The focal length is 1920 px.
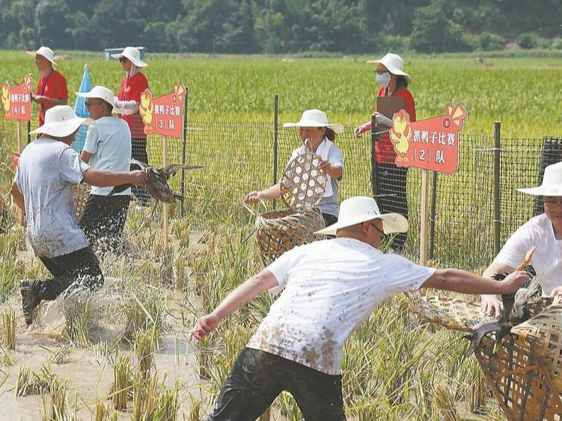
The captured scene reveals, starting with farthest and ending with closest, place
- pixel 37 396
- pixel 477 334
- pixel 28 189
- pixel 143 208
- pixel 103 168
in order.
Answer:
1. pixel 143 208
2. pixel 103 168
3. pixel 28 189
4. pixel 37 396
5. pixel 477 334

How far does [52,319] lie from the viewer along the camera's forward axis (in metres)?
12.9

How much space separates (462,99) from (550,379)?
1888 inches

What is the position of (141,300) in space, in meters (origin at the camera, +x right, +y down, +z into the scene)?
(-0.94, 0.61, 12.86)

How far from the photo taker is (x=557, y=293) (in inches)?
320

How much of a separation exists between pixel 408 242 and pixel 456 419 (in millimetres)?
8434

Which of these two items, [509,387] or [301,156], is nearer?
[509,387]

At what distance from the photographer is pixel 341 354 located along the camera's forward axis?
773 centimetres

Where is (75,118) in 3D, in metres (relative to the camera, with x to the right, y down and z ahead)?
(-1.39, -0.63, 13.01)

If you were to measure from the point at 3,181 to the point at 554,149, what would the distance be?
11846 mm

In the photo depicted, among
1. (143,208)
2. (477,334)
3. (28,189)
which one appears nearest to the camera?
(477,334)

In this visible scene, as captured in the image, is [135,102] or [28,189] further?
[135,102]

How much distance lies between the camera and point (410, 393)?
952 centimetres

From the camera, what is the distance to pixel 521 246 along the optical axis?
9008 mm

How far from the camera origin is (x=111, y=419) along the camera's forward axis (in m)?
9.14

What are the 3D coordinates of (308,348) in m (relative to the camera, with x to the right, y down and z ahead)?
(0.11, 0.55, 7.56)

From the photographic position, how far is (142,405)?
914cm

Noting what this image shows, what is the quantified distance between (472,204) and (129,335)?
605 centimetres

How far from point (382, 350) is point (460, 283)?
2.58 metres

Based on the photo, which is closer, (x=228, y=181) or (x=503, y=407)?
(x=503, y=407)

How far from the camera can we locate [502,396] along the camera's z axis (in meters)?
8.25

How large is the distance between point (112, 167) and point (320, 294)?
789 centimetres

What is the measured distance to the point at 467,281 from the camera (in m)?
7.81
